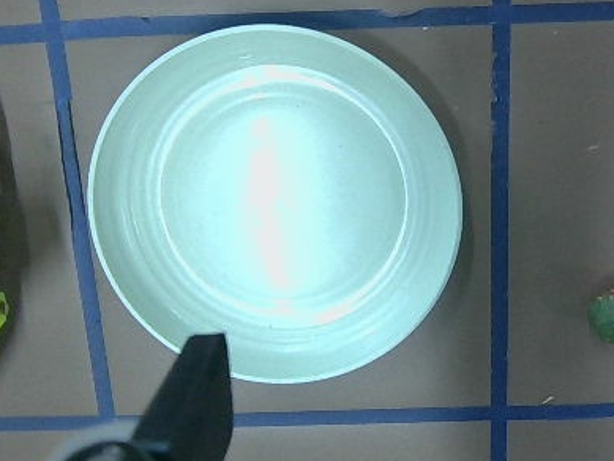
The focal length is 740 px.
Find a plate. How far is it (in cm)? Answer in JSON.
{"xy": [275, 194], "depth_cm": 40.9}
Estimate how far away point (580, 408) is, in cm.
44.7
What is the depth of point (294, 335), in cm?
42.3
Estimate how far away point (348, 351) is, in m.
0.42
